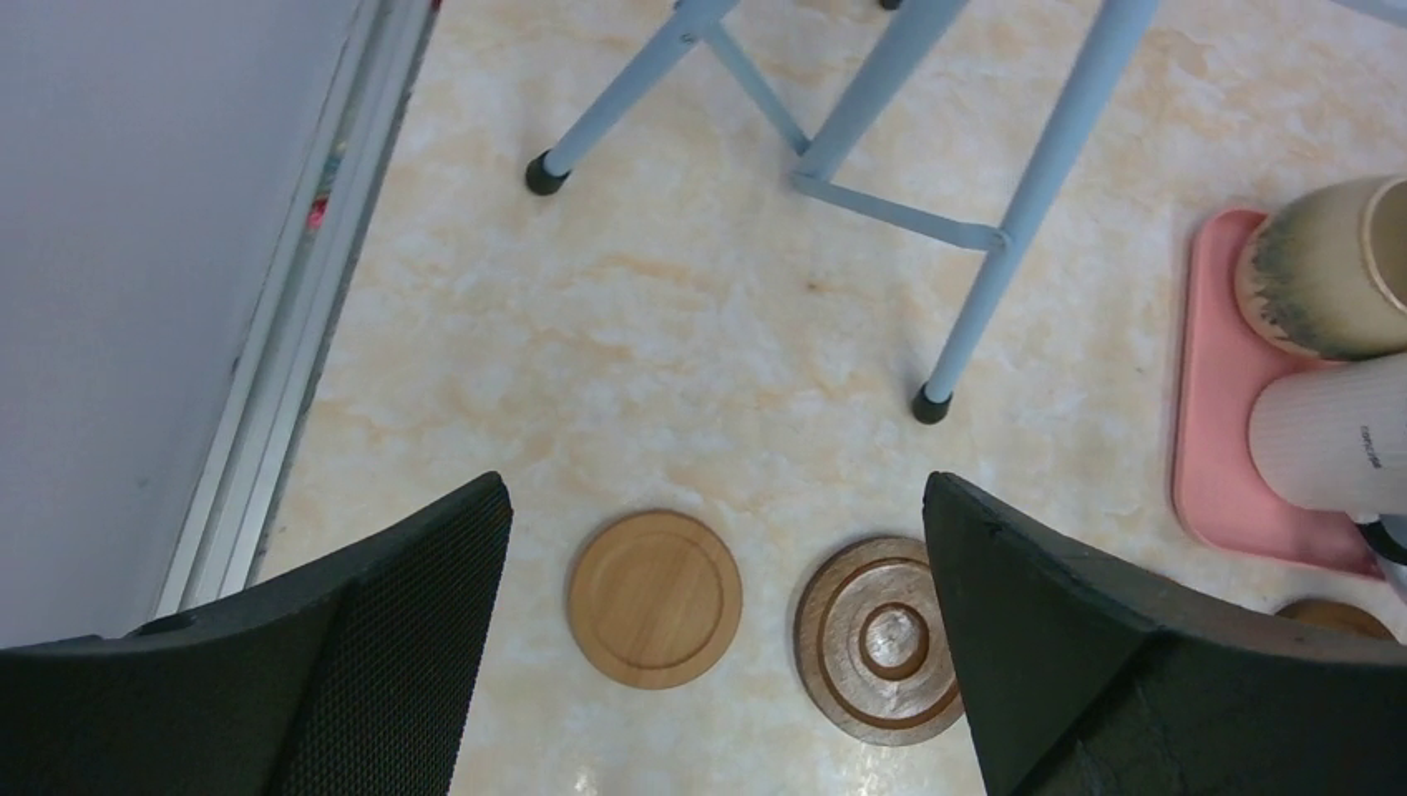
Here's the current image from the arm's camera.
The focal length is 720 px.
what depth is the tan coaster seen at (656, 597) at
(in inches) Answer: 14.6 inches
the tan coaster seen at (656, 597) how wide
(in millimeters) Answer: 91 millimeters
